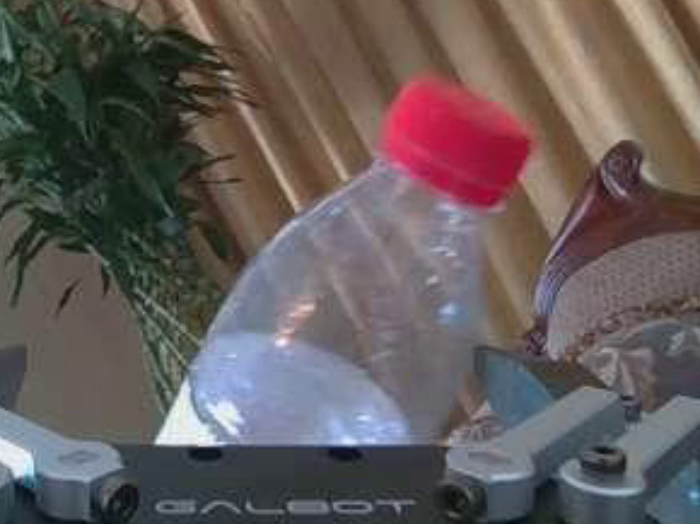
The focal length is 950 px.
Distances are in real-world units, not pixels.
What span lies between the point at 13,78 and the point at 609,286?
128.0 centimetres

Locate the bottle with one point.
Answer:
(375, 288)

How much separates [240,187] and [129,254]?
72.3 centimetres

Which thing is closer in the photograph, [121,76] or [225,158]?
[121,76]

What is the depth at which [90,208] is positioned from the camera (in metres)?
2.081

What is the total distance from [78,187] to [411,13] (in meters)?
0.943

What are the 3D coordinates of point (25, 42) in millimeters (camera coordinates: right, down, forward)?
(-709, -480, 1964)

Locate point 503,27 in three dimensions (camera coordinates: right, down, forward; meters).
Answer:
(0.363, -0.562, 2.281)

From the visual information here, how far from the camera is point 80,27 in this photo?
6.820 feet

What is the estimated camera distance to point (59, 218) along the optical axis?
2.134m

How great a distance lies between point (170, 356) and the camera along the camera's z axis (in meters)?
2.137

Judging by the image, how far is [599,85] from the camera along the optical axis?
2.213 metres

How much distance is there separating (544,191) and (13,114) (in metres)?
1.279

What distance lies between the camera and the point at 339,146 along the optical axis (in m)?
2.594

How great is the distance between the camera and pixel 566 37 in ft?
7.237

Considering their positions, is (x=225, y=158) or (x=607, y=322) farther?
(x=225, y=158)

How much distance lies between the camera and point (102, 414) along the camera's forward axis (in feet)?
9.553
